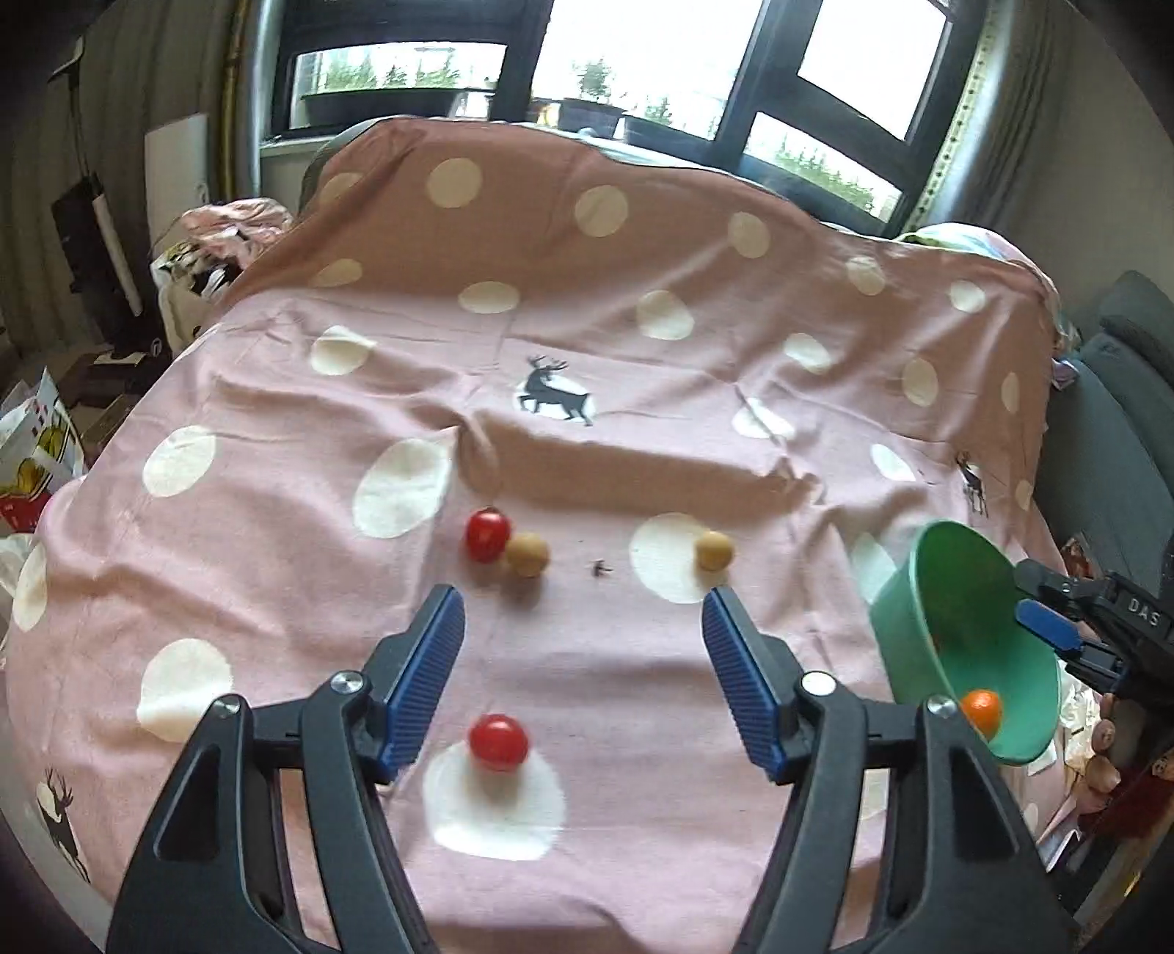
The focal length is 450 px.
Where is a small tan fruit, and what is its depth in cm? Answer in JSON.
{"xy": [527, 555], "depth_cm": 24.4}
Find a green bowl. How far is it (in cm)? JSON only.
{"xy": [947, 588], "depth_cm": 28.9}
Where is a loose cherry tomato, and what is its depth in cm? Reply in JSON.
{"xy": [497, 742], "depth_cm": 17.0}
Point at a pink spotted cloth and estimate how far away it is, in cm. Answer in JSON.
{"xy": [661, 382], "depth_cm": 42.2}
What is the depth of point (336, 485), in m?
0.26
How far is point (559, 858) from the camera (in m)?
0.15
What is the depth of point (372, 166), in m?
0.41
